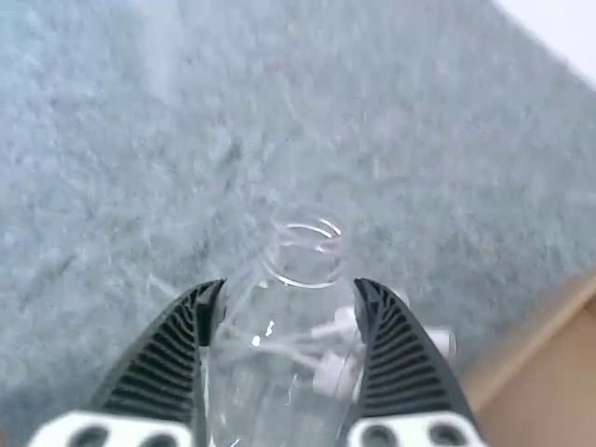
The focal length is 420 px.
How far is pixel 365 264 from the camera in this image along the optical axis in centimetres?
27.8

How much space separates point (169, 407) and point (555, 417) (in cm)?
25.9

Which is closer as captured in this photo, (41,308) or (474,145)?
(41,308)

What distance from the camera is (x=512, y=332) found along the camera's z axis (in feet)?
0.866

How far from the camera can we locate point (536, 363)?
26.7 cm

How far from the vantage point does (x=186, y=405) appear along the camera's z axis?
82 millimetres

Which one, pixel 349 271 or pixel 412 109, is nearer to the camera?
pixel 349 271

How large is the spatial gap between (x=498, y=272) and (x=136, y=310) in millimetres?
236

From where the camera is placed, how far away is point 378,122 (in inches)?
13.19

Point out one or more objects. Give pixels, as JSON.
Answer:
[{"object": "clear bottle", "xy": [300, 264]}]

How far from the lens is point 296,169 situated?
0.996ft

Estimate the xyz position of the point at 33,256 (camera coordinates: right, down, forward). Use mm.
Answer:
(-163, 19, 252)

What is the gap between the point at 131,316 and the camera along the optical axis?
9.66 inches

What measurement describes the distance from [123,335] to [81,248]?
0.062m

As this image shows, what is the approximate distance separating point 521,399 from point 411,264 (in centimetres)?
10.3

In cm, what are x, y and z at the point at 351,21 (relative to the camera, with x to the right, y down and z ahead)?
(4.2, -18.5, 38.5)

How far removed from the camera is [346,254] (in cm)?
27.7
